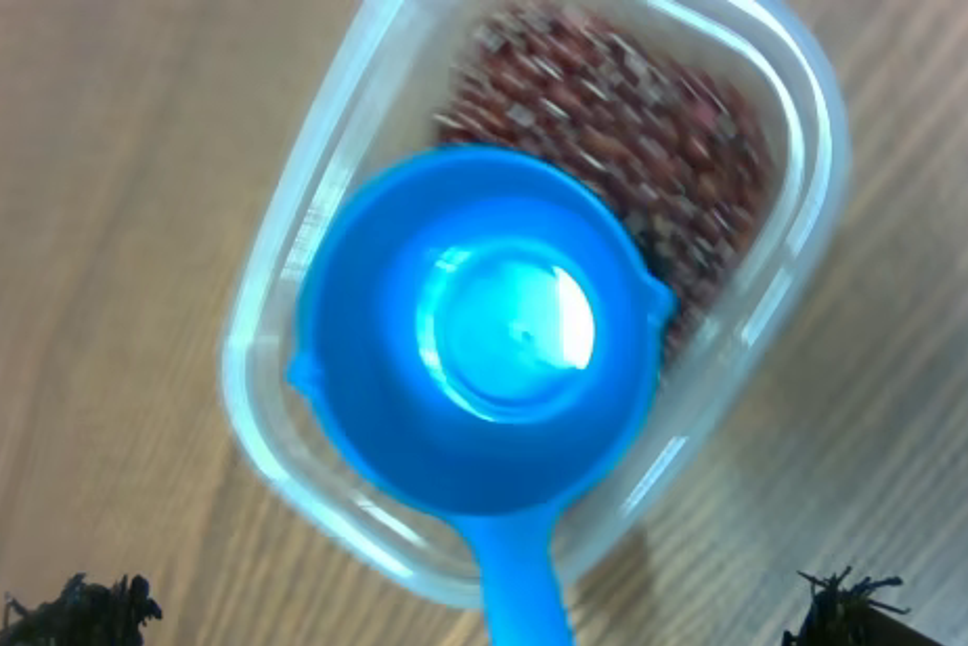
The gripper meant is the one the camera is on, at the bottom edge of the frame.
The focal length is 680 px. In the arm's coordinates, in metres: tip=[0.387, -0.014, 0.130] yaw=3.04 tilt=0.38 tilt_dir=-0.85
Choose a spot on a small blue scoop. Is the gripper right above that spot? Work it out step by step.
Small blue scoop: at (487, 305)
Going straight down, the gripper lands at: (559, 472)
Offset right in the picture ~ -0.027 m
Offset up in the picture ~ 0.036 m
Picture right, in the arm's axes = (cos(yaw), sin(yaw)) = (cos(3.04), sin(3.04)) = (-0.995, 0.101)
Picture up, in the arm's axes = (-sin(yaw), cos(yaw)) = (-0.101, -0.995)
Move = offset right * picture right + offset up * picture up = -0.027 * (-0.995, 0.101) + 0.036 * (-0.101, -0.995) = (0.023, -0.039) m
New position = tip + move = (0.387, -0.014) + (0.023, -0.039) = (0.410, -0.053) m
Length of the move = sqrt(0.023**2 + (-0.039)**2) = 0.045 m
Lined up (within 0.02 m)? 0.045 >= 0.02, so no
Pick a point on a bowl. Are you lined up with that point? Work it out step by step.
Bowl: at (742, 38)
Going straight down, the gripper lands at: (559, 472)
Offset right in the picture ~ 0.034 m
Offset up in the picture ~ 0.096 m
Picture right, in the arm's axes = (cos(yaw), sin(yaw)) = (cos(3.04), sin(3.04)) = (-0.995, 0.101)
Picture up, in the arm's axes = (-sin(yaw), cos(yaw)) = (-0.101, -0.995)
Move = offset right * picture right + offset up * picture up = 0.034 * (-0.995, 0.101) + 0.096 * (-0.101, -0.995) = (-0.044, -0.092) m
New position = tip + move = (0.387, -0.014) + (-0.044, -0.092) = (0.343, -0.106) m
Length of the move = sqrt((-0.044)**2 + (-0.092)**2) = 0.102 m
Lined up (within 0.02 m)? 0.102 >= 0.02, so no
